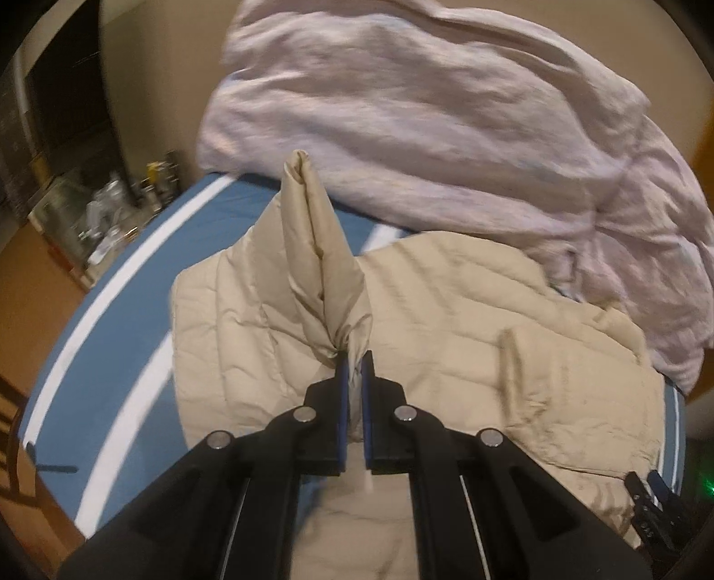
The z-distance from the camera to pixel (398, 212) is 33.8 cm.
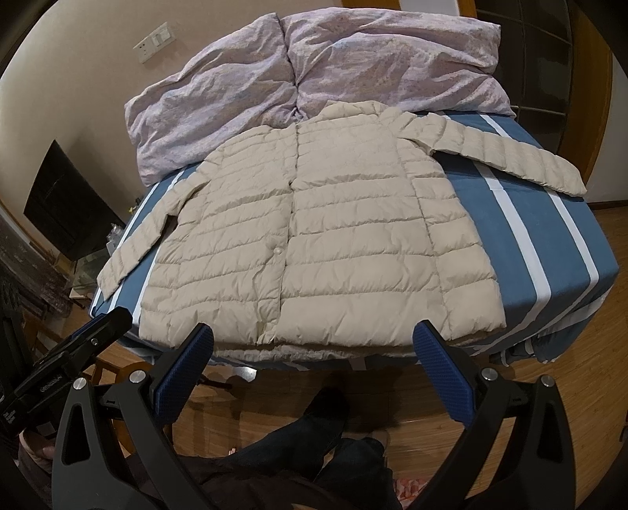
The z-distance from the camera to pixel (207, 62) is 47.0 cm.
